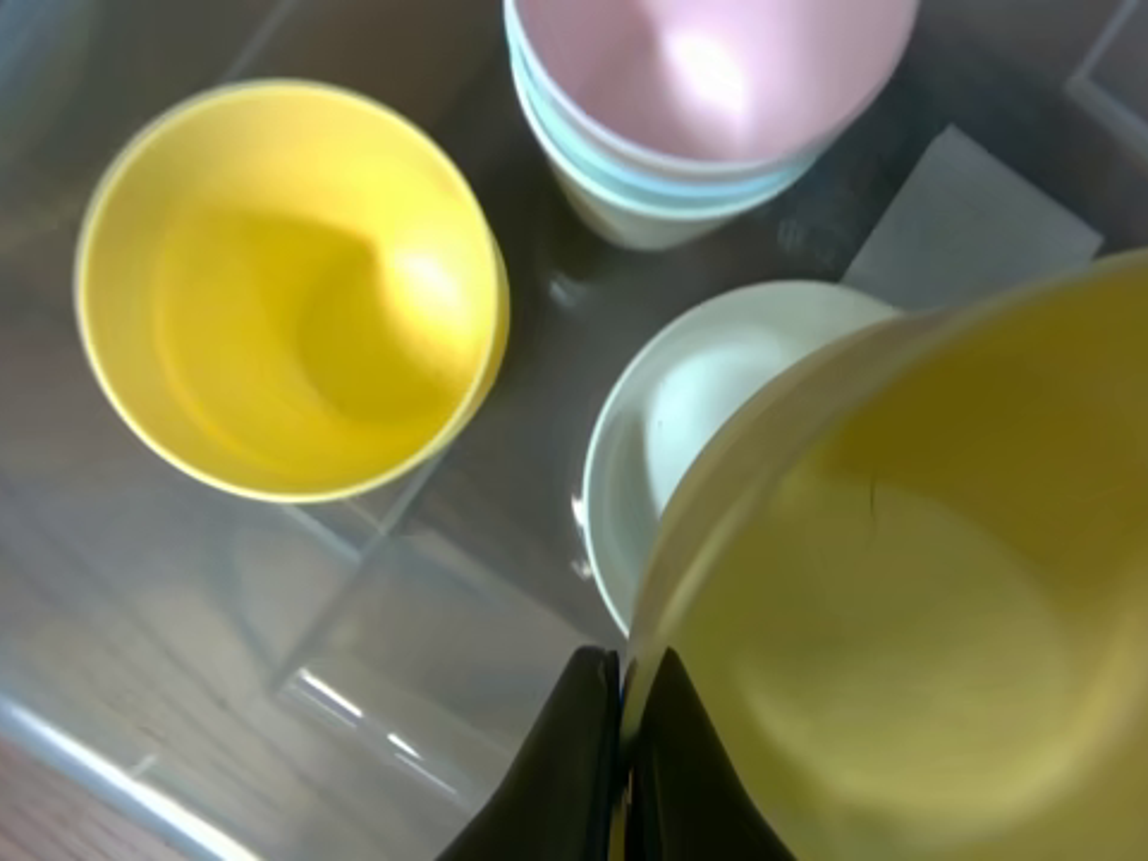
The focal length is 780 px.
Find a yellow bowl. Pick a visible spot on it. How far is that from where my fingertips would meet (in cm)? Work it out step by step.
Where the fingertips would meet: at (615, 712), depth ≈ 9.5 cm
Yellow bowl: at (292, 283), depth ≈ 20.7 cm
Forward = object depth − fingertip depth = 20.7 − 9.5 = 11.2 cm
Right of the fingertips ≈ -8.7 cm
Down from the fingertips ≈ -7.3 cm
Straight-line distance = √(forward² + right² + down²) = √(11.2² + (-8.7)² + (-7.3)²) = 16.0 cm
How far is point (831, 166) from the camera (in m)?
0.268
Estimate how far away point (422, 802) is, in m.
0.256
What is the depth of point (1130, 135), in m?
0.278
